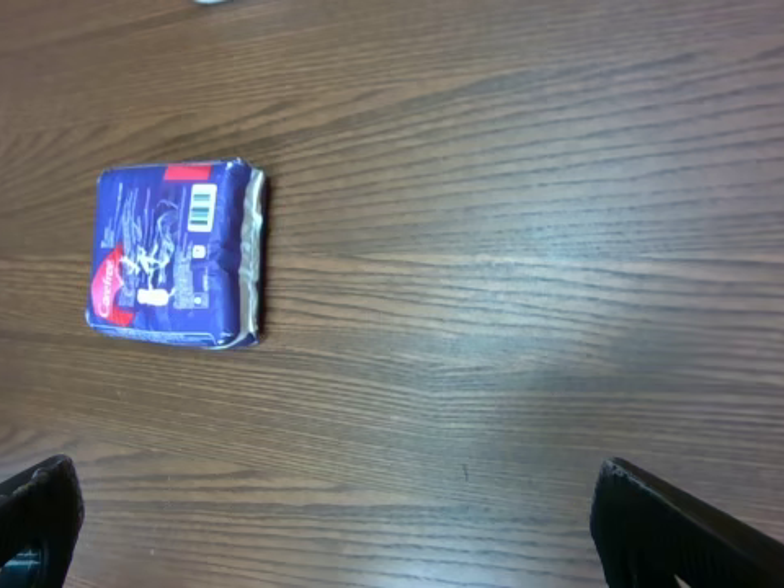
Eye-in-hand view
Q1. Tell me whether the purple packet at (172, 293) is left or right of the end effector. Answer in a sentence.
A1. With respect to the fingers, the purple packet at (172, 293) is located on the left.

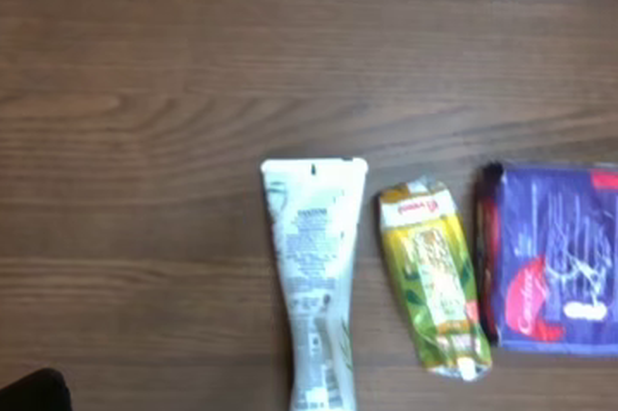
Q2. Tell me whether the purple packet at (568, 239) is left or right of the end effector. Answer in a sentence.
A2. With respect to the fingers, the purple packet at (568, 239) is located on the right.

